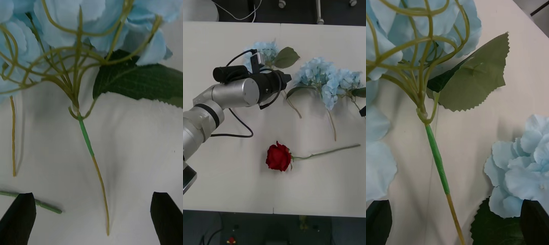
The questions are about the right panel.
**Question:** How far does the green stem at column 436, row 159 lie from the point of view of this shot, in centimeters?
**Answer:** 10.4 centimeters

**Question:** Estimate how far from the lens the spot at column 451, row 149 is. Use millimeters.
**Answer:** 148 millimeters

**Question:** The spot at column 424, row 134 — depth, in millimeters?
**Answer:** 134 millimeters

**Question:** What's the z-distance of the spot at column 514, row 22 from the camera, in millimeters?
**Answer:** 262 millimeters

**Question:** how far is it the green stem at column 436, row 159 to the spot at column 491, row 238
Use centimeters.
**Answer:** 8.6 centimeters

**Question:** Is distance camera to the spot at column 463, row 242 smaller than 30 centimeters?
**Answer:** yes

